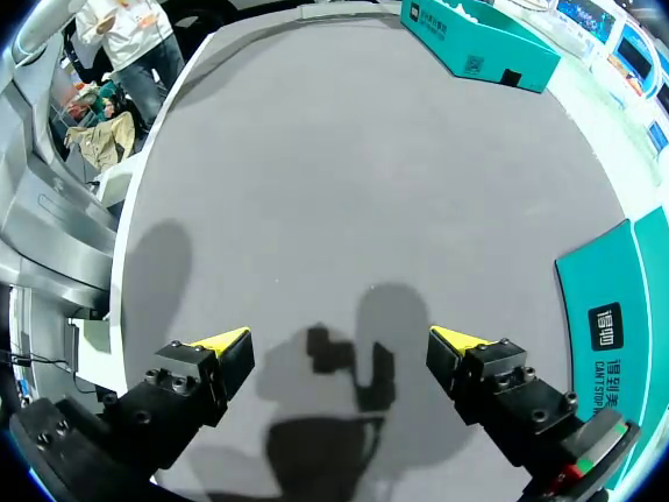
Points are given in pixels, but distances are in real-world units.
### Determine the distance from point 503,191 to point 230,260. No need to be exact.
About 361 mm, straight-line.

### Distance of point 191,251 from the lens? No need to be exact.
Point 191,251 sits about 272 mm away.

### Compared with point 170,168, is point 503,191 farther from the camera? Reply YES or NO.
NO

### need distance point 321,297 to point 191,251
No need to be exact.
174 mm or so.

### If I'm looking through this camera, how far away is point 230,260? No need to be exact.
About 265 mm.

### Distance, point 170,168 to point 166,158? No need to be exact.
I'd say 32 mm.

